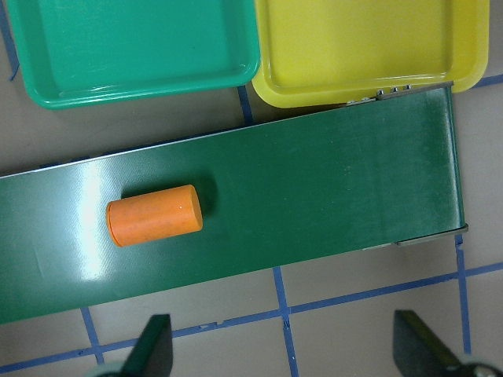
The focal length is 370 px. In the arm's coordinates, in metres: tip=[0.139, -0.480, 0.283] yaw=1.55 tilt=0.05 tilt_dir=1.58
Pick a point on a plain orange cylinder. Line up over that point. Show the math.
Plain orange cylinder: at (165, 214)
Going straight down, the gripper lands at: (254, 221)
Gap right in the picture: about -0.083 m
Gap up in the picture: about 0.017 m
Picture right, in the arm's axes = (cos(yaw), sin(yaw)) = (cos(1.55), sin(1.55)) = (0.021, 1.000)
Picture up, in the arm's axes = (-sin(yaw), cos(yaw)) = (-1.000, 0.021)
Move = gap right * picture right + gap up * picture up = -0.083 * (0.021, 1.000) + 0.017 * (-1.000, 0.021) = (-0.019, -0.083) m
Goal = tip + move = (0.139, -0.480) + (-0.019, -0.083) = (0.120, -0.563) m
Distance to move = sqrt((-0.019)^2 + (-0.083)^2) = 0.085 m
Lined up before moving (within 0.02 m)? 0.085 >= 0.02, so no
